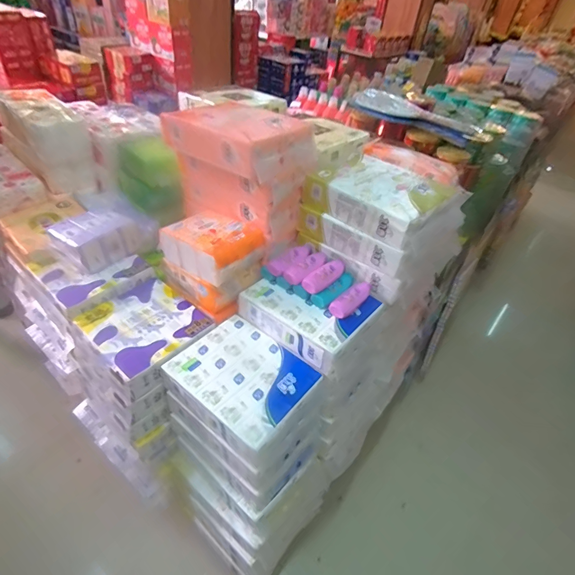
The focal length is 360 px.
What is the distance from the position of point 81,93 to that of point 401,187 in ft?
6.642

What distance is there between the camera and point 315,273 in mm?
1005

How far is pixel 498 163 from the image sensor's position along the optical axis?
1589mm

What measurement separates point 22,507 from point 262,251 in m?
1.471

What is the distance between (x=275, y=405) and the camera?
0.855 metres

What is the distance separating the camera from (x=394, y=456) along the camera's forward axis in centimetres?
182.6

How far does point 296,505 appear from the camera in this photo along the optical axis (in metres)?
1.054

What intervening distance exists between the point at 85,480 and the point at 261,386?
44.59 inches

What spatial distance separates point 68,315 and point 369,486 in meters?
1.591

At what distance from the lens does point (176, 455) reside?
107.5 centimetres

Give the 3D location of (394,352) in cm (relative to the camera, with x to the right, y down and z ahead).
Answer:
(37.0, 22.3, 124.7)

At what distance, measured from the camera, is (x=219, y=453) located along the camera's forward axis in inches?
35.53

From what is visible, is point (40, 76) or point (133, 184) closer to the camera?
point (133, 184)

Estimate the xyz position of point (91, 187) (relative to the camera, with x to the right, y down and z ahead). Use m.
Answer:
(-0.728, -0.372, 1.341)

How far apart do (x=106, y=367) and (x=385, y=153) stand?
3.515 feet

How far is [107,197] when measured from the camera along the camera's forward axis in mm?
1346

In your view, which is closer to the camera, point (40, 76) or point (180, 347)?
point (180, 347)

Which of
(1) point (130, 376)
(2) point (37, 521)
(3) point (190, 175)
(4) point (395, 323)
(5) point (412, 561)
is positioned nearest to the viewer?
(1) point (130, 376)

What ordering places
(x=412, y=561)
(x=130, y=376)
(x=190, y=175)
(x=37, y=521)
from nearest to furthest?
(x=130, y=376) → (x=190, y=175) → (x=37, y=521) → (x=412, y=561)

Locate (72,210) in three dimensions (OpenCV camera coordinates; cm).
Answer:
(-77.1, -27.6, 129.5)

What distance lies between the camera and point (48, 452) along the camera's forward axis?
1.582 metres

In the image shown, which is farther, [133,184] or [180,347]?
[133,184]

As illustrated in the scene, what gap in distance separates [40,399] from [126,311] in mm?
1081
